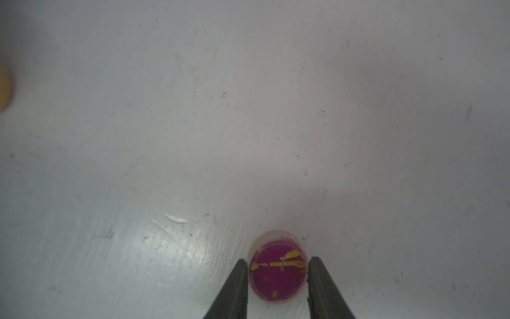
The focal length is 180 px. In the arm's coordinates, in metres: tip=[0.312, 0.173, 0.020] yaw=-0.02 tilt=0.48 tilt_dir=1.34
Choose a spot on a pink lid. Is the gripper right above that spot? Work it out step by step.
Pink lid: pixel (277, 273)
Spot straight below the gripper: (269, 267)
Error right in the picture: about 0.003 m
Error up in the picture: about 0.004 m
Picture right, in the arm's axes = (cos(yaw), sin(yaw)) = (cos(-0.02), sin(-0.02)) = (1.000, -0.020)
Picture up, in the arm's axes = (-sin(yaw), cos(yaw)) = (0.020, 1.000)
Move = error right * picture right + error up * picture up = 0.003 * (1.000, -0.020) + 0.004 * (0.020, 1.000) = (0.003, 0.004) m
New position = tip + move = (0.312, 0.173) + (0.003, 0.004) = (0.315, 0.177) m
Length of the move = sqrt(0.003^2 + 0.004^2) = 0.005 m
Lined up (within 0.02 m)? 0.005 < 0.02, so yes
